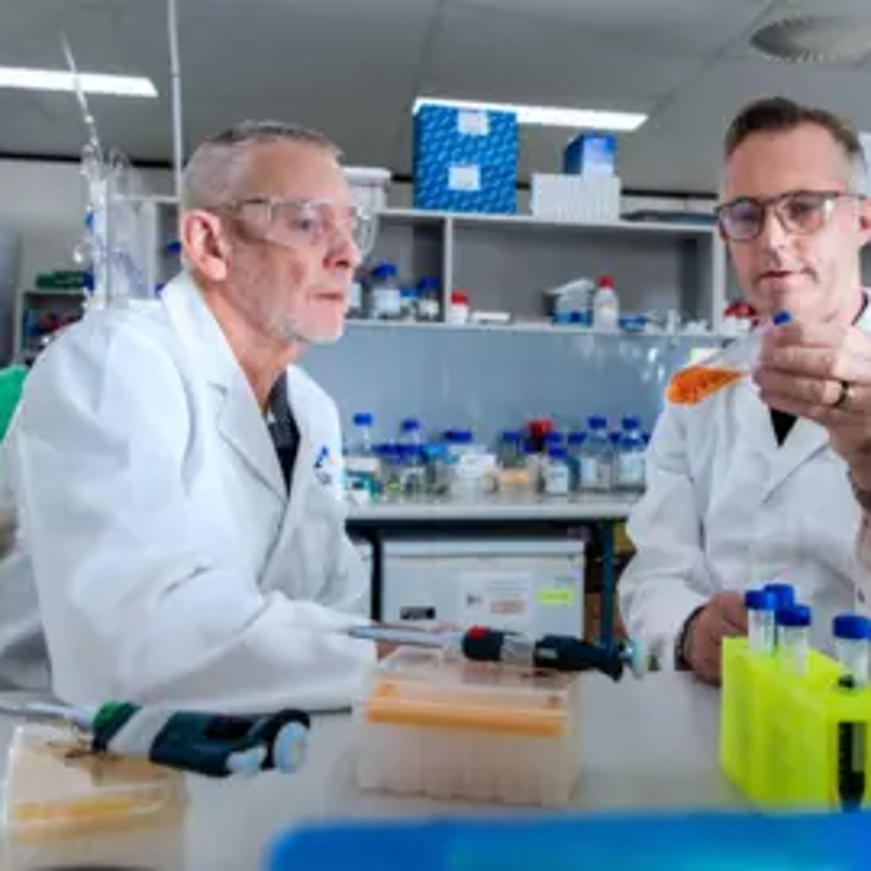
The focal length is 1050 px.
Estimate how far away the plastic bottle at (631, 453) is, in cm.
418.0
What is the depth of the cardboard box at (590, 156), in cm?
409.8
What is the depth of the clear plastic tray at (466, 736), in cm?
77.9
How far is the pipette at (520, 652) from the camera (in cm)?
88.7
